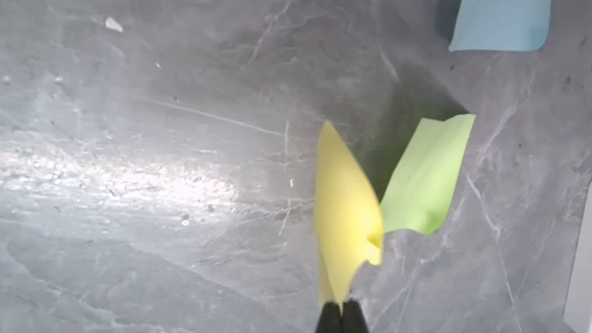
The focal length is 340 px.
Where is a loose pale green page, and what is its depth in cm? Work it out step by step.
Pixel: (429, 176)
Opposite edges: (408, 230), (439, 120)
Span in the image = sqrt((439 - 408)**2 + (230 - 120)**2) = 114 px
True span ~ 6.4 cm
Depth = focal length * true span / span in the image = 340 * 6.4 / 114 = 19.1 cm
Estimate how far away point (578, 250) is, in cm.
27.9
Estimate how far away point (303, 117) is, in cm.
17.1
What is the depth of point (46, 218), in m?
0.145
